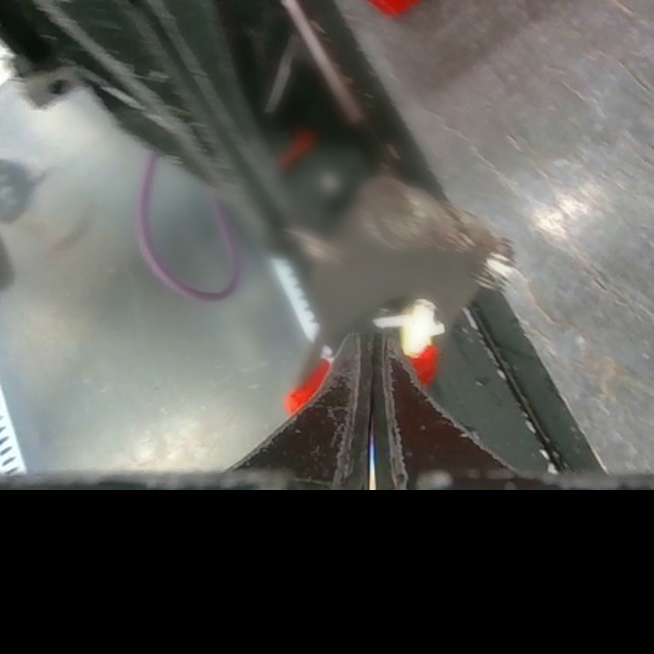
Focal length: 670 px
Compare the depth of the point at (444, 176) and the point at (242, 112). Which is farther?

point at (444, 176)

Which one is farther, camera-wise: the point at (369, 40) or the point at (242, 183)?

point at (369, 40)

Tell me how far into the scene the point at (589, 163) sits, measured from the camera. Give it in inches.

18.6

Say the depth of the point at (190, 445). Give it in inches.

23.2

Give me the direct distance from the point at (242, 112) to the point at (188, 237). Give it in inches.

18.5

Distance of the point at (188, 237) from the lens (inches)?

24.6

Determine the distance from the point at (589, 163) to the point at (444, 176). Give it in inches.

4.3

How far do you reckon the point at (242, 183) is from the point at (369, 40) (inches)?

17.2

